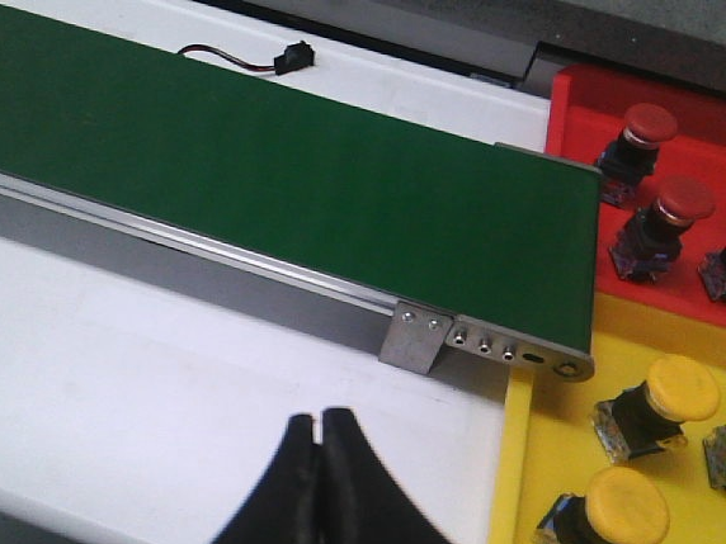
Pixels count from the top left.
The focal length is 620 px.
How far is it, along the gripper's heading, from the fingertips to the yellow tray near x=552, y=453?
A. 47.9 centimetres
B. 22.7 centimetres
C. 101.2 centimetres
B
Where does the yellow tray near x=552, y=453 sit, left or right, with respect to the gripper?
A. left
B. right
B
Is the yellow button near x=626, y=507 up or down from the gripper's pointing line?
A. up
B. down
B
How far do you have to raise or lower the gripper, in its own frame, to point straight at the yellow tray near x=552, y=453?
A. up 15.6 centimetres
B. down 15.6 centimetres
B
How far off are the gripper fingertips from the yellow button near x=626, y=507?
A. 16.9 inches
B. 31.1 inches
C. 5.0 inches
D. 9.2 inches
D
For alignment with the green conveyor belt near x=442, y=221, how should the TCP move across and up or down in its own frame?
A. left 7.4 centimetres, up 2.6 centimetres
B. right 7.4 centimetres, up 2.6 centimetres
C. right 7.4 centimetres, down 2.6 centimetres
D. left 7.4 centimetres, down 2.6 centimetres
C
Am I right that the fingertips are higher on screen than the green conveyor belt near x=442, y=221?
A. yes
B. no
B
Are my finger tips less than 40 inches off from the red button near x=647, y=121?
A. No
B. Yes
B
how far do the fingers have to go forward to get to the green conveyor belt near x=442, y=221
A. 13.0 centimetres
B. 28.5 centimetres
B
